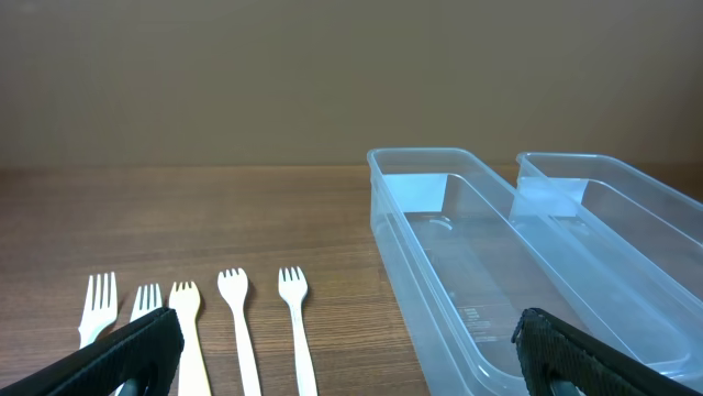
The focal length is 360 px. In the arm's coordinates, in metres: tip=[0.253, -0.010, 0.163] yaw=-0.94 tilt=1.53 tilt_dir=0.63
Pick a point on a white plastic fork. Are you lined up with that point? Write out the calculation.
White plastic fork: at (101, 311)
Going straight down, the gripper lands: below the image
Error right in the image ≈ -0.218 m
Error up in the image ≈ 0.162 m
Image right, in the arm's axes = (cos(yaw), sin(yaw)) = (cos(-0.94), sin(-0.94)) = (0.590, -0.808)
Image up, in the arm's axes = (-sin(yaw), cos(yaw)) = (0.808, 0.590)
Move = error right · image right + error up · image up = -0.218 · (0.590, -0.808) + 0.162 · (0.808, 0.590) = (0.002, 0.272) m
Target = tip + move = (0.253, -0.010) + (0.002, 0.272) = (0.255, 0.262) m
Distance to move = √(0.002² + 0.272²) = 0.272 m
Lined up (within 0.02 m)? 0.272 ≥ 0.02, so no
